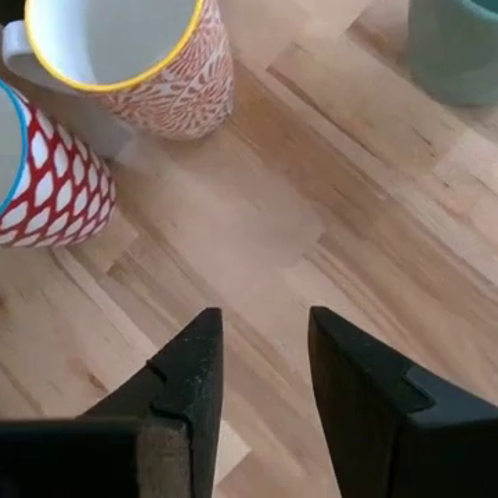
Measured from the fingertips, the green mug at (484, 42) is 0.156 meters away.
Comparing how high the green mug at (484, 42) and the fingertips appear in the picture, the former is higher.
